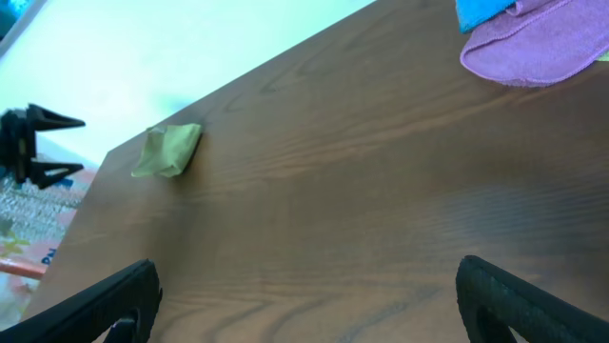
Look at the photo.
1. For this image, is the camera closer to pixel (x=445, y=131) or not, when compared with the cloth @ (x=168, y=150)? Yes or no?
yes
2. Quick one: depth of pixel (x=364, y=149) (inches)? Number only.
16.2
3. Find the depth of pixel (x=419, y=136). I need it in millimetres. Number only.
375
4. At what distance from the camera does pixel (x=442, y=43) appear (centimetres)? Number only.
43.1
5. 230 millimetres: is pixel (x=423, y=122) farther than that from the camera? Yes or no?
yes
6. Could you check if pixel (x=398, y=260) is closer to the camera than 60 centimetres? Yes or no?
yes
